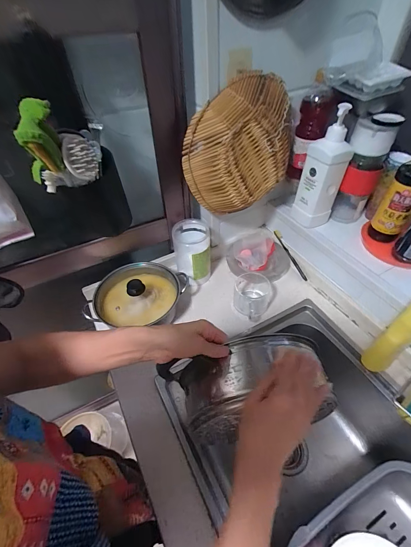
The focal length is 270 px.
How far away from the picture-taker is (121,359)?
376 millimetres

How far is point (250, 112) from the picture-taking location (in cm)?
55.0

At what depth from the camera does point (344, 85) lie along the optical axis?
59.3 centimetres

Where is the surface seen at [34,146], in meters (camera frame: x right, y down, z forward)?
(-0.224, -0.166, 0.356)

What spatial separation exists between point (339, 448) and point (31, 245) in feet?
3.090

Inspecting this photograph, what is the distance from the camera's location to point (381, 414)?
676 mm

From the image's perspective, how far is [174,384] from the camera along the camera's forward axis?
0.602 metres

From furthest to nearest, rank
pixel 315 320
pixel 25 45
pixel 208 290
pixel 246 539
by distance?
1. pixel 208 290
2. pixel 315 320
3. pixel 25 45
4. pixel 246 539

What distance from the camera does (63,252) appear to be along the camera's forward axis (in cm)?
67.1

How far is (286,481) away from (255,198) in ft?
2.207

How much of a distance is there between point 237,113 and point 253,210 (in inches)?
12.84

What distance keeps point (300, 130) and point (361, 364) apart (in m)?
0.594

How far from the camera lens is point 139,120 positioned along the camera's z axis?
2.044ft

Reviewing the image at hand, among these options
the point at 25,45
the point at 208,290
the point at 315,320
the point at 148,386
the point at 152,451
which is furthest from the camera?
the point at 208,290

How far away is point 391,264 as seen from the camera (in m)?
0.662

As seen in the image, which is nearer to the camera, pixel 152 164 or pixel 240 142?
pixel 240 142

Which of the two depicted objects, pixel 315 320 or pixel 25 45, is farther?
pixel 315 320

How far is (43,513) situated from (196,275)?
56.8 centimetres

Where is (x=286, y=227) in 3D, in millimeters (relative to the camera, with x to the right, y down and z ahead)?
(244, -138, 821)

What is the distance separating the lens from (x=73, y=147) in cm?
40.3

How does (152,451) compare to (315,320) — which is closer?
(152,451)

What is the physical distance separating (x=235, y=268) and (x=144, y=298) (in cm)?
27.3

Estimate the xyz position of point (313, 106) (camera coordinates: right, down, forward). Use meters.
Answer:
(0.262, -0.404, 0.657)
